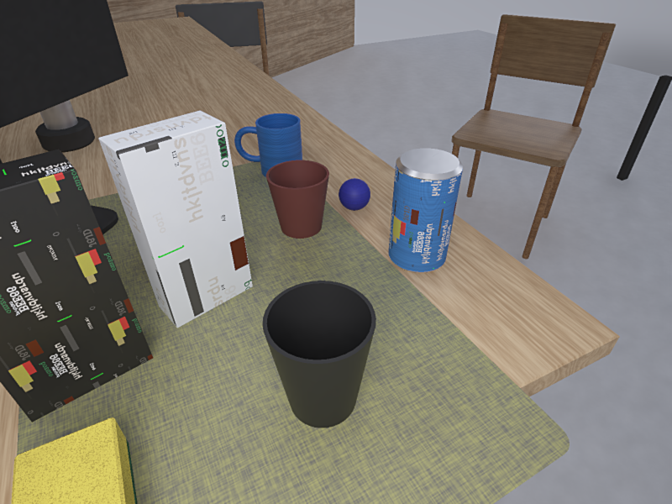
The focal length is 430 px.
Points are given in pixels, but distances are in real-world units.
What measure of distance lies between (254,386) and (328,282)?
0.381 ft

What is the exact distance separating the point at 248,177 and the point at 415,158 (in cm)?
31.6

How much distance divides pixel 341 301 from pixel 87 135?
658 millimetres

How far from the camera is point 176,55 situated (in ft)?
4.209

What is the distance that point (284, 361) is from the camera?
0.278 meters

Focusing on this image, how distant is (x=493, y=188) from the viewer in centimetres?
234.4

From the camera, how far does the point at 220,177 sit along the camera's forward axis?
1.226ft

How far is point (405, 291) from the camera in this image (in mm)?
456

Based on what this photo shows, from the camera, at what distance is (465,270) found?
1.581 feet

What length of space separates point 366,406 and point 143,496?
17.1 centimetres

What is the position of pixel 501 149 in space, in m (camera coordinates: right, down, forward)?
(0.640, -0.397, 1.661)

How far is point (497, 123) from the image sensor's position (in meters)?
1.861

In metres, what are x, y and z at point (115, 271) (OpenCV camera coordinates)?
(-0.166, 0.015, 0.325)

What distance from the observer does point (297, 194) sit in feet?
1.588

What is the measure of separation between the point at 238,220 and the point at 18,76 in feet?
1.066

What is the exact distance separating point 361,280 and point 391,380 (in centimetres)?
13.0

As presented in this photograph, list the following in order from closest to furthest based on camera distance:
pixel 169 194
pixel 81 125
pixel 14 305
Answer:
pixel 14 305 < pixel 169 194 < pixel 81 125

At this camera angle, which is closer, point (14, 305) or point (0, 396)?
point (14, 305)

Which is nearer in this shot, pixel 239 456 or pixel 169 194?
pixel 239 456

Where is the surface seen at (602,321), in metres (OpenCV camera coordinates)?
(0.967, 0.251, 1.562)

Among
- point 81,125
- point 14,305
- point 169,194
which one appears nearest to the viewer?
point 14,305

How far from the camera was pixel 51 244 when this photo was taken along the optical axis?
0.938ft

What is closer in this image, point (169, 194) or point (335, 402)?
point (335, 402)
